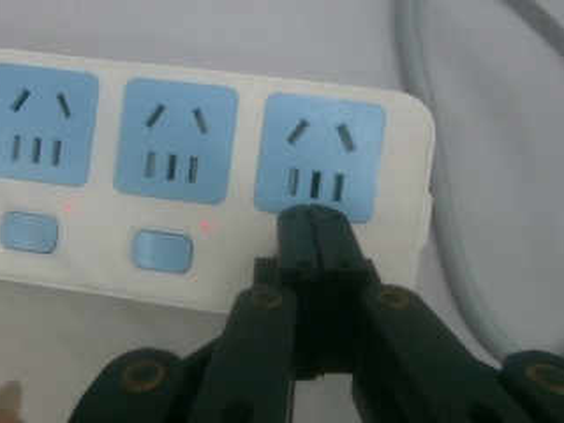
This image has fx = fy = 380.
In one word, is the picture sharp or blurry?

Blurry

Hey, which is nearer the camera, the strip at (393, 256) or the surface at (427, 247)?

The strip at (393, 256)

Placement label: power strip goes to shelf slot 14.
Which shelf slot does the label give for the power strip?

The label says the power strip goes to shelf slot 14.

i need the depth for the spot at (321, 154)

0.110 meters

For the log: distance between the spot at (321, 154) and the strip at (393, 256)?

0.036 meters

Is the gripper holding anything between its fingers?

No, the gripper's fingers are closed together with nothing visible between them.

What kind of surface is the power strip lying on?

A plain, light grey surface

